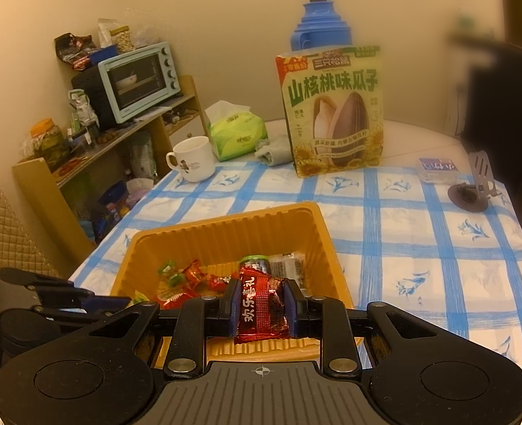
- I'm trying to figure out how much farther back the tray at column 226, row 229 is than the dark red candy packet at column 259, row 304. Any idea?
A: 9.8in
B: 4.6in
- A: 9.8in
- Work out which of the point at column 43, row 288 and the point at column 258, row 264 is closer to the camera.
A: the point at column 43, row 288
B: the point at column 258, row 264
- A: the point at column 43, row 288
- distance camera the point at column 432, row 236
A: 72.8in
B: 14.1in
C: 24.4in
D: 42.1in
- B: 14.1in
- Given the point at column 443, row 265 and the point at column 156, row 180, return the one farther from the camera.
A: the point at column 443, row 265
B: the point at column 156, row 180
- B: the point at column 156, row 180
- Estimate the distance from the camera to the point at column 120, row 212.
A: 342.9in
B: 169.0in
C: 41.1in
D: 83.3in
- C: 41.1in
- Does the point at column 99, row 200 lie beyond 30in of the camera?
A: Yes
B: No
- A: Yes
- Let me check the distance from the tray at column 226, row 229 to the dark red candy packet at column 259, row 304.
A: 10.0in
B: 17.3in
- A: 10.0in
